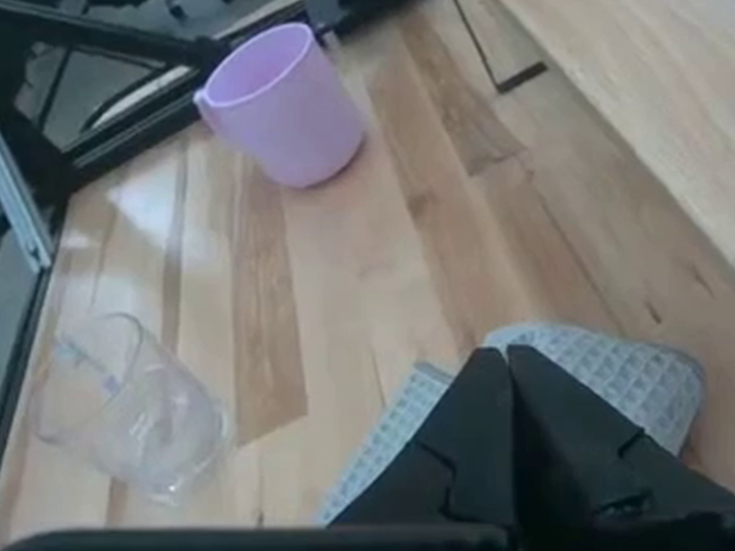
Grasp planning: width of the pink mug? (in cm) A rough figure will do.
About 9 cm.
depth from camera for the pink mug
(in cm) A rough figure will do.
About 47 cm.
